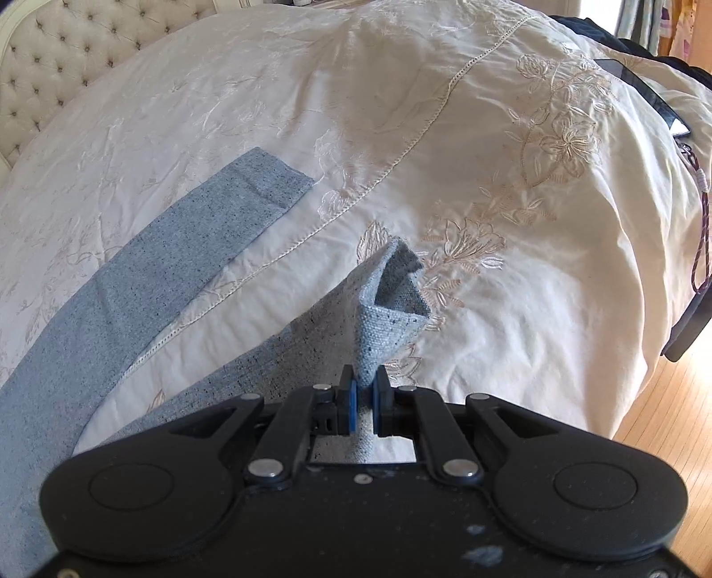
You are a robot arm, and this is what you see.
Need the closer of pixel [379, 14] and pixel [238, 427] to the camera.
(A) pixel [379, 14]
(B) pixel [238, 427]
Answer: (B)
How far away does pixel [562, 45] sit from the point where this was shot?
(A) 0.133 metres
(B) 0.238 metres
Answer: (B)
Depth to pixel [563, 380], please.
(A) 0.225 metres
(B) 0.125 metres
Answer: (A)
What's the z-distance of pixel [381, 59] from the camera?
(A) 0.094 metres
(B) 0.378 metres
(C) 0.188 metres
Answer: (B)
